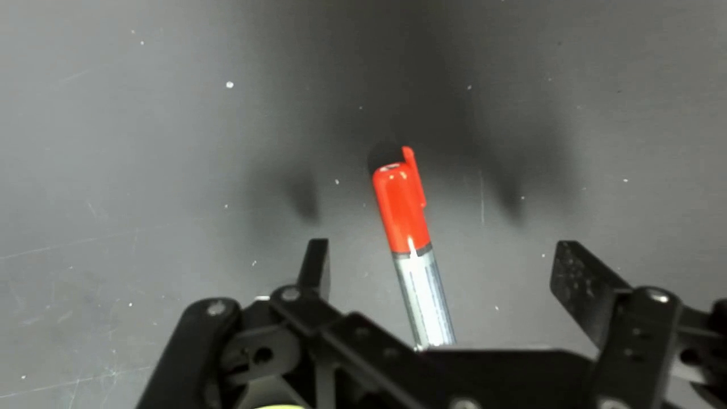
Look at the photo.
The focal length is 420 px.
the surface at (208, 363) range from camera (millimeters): 88
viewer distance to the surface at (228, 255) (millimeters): 191
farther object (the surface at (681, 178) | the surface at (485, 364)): surface at (681, 178)
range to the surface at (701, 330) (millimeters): 110
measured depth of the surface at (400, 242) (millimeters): 181
